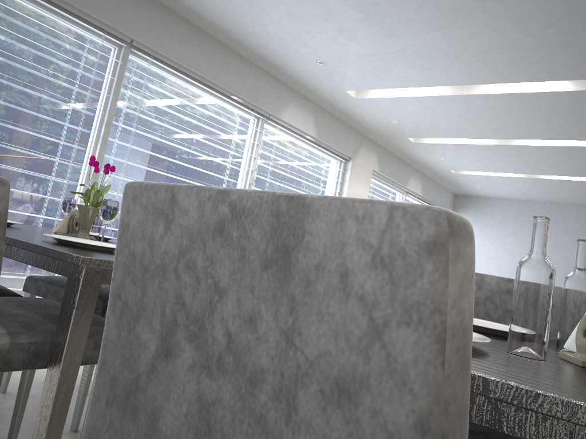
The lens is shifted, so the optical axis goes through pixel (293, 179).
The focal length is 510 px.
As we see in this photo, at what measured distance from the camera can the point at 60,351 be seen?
1025mm

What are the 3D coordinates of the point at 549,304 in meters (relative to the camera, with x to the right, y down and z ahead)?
(0.36, 0.17, 0.70)

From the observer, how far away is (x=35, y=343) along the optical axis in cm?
106

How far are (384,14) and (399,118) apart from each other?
2.43 meters

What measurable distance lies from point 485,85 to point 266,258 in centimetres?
479

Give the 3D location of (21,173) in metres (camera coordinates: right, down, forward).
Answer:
(-1.85, -0.04, 3.44)

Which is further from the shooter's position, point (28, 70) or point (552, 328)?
point (28, 70)

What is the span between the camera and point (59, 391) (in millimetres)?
1014

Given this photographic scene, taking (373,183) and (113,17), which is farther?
(373,183)

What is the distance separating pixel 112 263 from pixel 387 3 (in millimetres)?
2941

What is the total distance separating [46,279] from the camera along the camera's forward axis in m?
1.96

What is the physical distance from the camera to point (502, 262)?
30.9 ft

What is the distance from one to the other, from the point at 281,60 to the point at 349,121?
1.86 metres

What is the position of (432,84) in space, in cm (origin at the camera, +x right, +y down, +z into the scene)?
(131, -89, 472)

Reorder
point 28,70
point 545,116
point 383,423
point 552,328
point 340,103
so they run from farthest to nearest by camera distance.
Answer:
1. point 340,103
2. point 545,116
3. point 28,70
4. point 552,328
5. point 383,423

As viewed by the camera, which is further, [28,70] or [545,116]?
[545,116]

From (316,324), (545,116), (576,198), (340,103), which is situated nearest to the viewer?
(316,324)

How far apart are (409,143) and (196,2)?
12.9 ft

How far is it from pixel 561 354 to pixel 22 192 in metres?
3.51

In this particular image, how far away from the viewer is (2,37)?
3287mm

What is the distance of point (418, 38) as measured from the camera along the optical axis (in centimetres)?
387

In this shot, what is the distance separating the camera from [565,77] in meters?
4.06

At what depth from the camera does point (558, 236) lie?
8.98 meters
